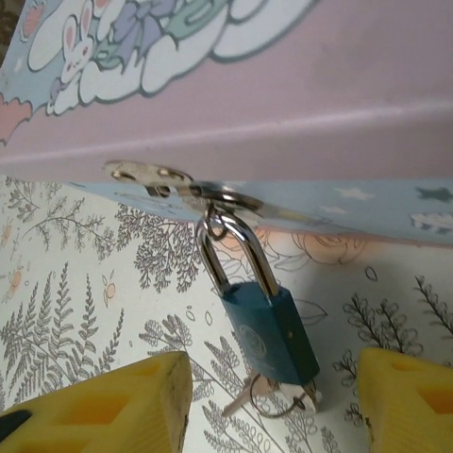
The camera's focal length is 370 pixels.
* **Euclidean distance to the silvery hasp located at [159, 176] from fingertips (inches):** 2
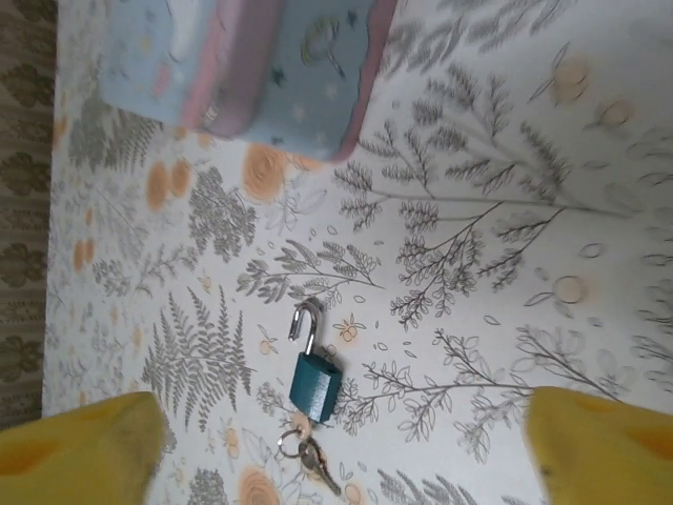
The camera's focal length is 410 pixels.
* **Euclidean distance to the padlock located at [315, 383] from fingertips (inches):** 4
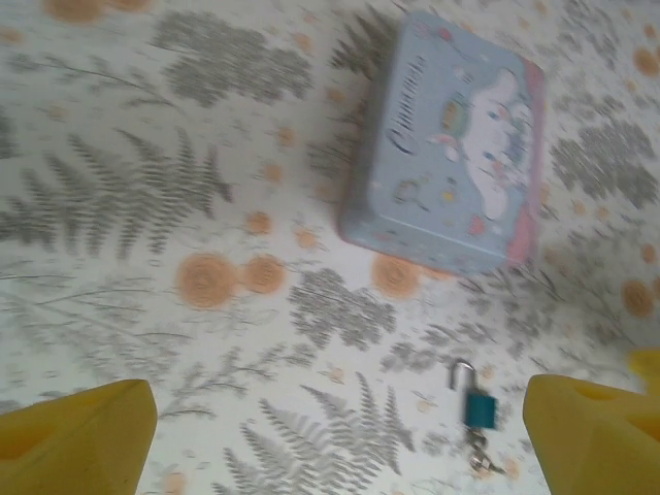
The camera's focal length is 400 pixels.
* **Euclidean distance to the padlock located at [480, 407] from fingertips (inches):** 10
